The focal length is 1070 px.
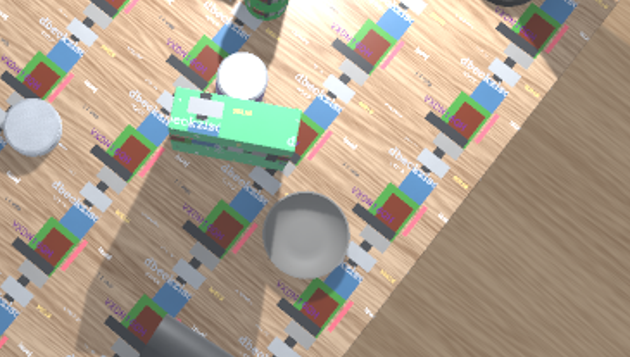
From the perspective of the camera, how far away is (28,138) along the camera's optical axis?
5.080 ft

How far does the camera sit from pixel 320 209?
1.609 meters

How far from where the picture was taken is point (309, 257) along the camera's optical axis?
1.604 m

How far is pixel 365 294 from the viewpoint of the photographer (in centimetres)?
161.1

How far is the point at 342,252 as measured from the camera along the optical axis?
62.61 inches

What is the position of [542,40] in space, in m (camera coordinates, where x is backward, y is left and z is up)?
(-1.681, -0.349, 0.214)

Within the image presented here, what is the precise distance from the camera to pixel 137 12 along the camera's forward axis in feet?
5.317

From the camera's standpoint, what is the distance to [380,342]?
225.9 centimetres

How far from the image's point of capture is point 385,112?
1.644 meters
